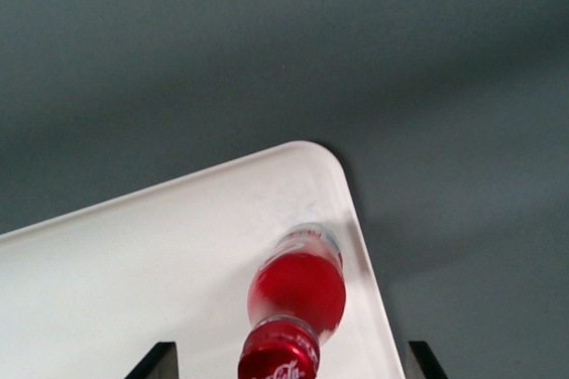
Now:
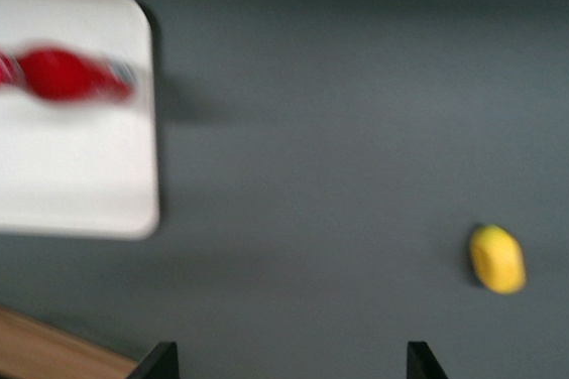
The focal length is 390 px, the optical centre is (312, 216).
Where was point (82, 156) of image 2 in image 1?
hidden
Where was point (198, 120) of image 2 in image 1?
[434, 263]
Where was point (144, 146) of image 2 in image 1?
[374, 324]
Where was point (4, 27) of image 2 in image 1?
[164, 241]
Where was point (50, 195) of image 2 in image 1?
out of view
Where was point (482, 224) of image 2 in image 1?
out of view
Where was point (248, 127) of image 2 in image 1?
[505, 247]
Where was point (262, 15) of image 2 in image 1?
[481, 97]
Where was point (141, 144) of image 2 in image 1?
[369, 323]
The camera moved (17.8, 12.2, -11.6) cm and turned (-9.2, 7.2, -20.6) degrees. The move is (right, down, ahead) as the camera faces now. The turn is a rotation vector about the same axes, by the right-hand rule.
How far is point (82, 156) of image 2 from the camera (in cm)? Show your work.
Match in image 1: hidden, so can't triangulate
Depth ≈ 44.6 cm
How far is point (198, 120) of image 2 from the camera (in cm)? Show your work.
Match in image 1: (434, 263)
Lens distortion: small
With the camera's turn undone = (434, 263) rotated by (9.2, -7.2, 20.6) degrees = (369, 231)
Parallax in x = 369 - 198 = 171 px
Pixels from centre = 369 - 312 = 57 px
Depth = (focal length * move right - pixels from centre * move ahead) / parallax = (390 * 17.8 - 57 * (-11.6)) / 171 = (6942 - (-661.2)) / 171 = 7603.2 / 171 = 44.5 cm
